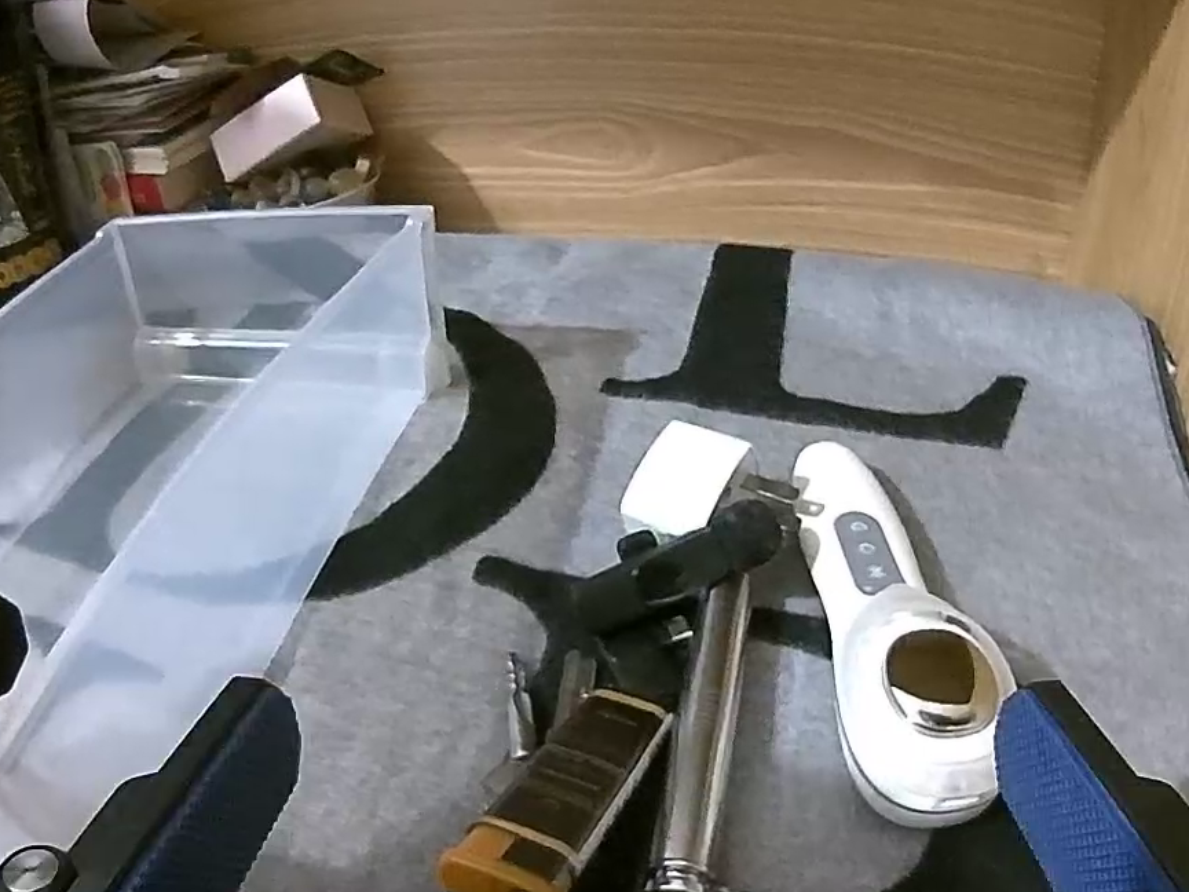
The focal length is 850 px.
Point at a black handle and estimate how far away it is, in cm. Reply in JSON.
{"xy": [692, 555], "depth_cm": 23.4}
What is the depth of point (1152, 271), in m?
0.335
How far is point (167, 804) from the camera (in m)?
0.074
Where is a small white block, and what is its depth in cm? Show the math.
Position in the image: (686, 474)
Opposite edges: (643, 527), (719, 434)
Size in the image = sqrt((719 - 643)**2 + (527 - 434)**2) = 120 px
Physical size ~ 3.6 cm
Depth = focal length * physical size / size in the image = 850 * 3.6 / 120 = 25.5 cm
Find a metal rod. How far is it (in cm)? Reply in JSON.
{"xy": [712, 717], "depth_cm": 20.2}
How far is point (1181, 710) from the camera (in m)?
0.201
